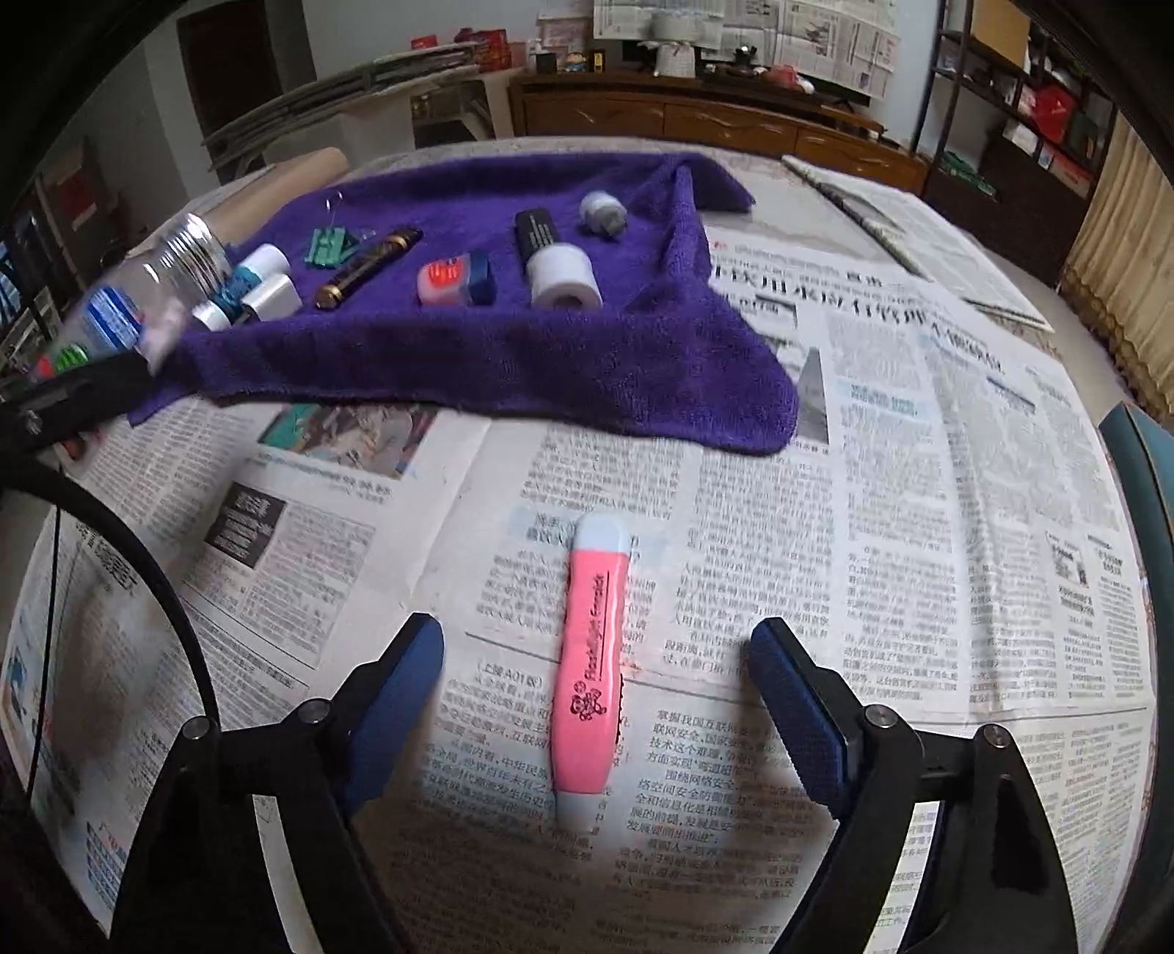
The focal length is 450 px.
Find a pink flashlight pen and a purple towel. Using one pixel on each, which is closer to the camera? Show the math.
Pink flashlight pen: pixel (585, 717), depth: about 10.0 cm
Purple towel: pixel (666, 362), depth: about 14.1 cm
Comparison: 10.0 < 14.1
Closer to the camera: pink flashlight pen
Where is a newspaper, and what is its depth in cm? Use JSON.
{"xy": [935, 531], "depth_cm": 13.4}
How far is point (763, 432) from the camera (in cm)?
15.3
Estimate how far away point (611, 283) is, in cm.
20.1
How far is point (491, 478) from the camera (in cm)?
14.9
